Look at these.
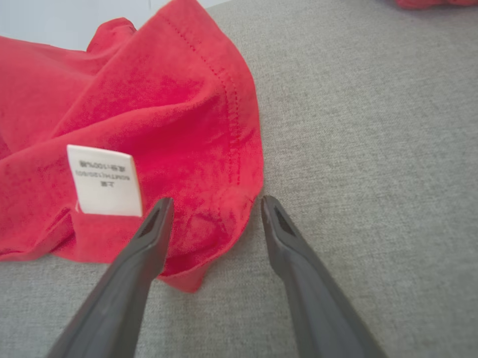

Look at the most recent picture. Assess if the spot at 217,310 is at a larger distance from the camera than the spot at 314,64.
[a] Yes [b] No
[b]

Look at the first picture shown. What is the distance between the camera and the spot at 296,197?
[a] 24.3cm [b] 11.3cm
[b]

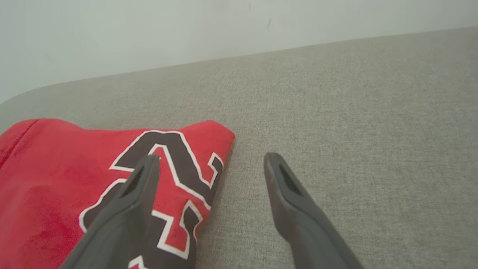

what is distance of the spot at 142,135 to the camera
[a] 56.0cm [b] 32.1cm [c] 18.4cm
[c]

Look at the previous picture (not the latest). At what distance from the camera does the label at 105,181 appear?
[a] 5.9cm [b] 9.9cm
[b]

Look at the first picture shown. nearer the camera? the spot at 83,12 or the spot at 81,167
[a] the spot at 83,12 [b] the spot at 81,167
[b]

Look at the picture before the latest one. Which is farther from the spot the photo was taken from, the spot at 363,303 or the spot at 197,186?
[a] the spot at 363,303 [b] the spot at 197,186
[b]

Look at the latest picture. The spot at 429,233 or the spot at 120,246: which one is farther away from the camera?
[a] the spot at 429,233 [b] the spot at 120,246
[a]

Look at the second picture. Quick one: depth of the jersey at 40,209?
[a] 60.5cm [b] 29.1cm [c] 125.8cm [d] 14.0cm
[d]

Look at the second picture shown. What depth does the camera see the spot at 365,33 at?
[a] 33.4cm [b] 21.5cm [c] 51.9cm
[c]

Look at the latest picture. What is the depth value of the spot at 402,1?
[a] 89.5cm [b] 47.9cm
[b]

